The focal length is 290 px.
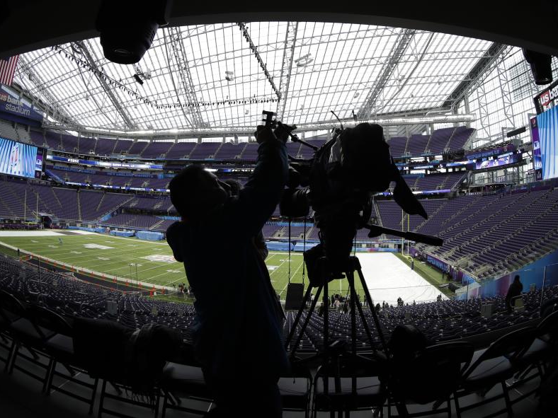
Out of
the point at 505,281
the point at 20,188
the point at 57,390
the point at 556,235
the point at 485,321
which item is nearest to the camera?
the point at 57,390

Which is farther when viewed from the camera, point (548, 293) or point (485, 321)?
point (548, 293)

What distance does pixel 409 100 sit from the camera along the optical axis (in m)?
31.2

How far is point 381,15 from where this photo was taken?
2.45m

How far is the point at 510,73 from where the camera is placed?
25.4 meters

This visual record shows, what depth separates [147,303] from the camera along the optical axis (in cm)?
1037

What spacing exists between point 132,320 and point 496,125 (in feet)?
125

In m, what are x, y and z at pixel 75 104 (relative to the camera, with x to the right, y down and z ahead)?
(-24.41, -12.70, 37.01)

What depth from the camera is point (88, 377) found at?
7.97ft

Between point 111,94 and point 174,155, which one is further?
point 174,155

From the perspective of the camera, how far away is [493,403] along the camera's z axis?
1887 millimetres

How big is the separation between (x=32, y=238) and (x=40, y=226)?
8.48 metres

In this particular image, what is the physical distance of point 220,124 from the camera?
3699cm

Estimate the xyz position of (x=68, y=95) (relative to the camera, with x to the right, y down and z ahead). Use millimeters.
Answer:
(-24154, -13207, 35447)

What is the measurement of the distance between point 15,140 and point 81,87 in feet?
38.6

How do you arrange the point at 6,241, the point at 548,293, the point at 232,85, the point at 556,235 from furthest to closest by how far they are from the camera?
the point at 232,85, the point at 6,241, the point at 556,235, the point at 548,293

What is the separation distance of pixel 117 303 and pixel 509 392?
6.95 meters

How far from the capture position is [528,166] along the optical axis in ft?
84.5

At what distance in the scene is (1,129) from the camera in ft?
127

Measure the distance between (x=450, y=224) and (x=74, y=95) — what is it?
4253 cm

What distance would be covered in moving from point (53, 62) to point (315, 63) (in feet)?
85.6

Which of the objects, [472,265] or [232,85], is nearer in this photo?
[472,265]

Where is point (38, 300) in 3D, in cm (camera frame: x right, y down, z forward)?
(-331, 128, 428)
